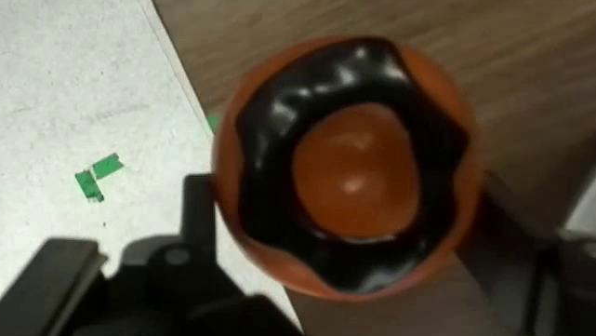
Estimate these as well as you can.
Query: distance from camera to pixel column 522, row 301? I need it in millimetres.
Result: 142
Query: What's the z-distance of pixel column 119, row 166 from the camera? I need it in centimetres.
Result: 95
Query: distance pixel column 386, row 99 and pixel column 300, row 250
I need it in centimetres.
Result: 3
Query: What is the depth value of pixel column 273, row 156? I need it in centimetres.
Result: 14
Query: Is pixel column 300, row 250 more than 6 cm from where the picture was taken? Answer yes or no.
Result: yes
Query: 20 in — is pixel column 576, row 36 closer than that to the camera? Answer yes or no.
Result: yes
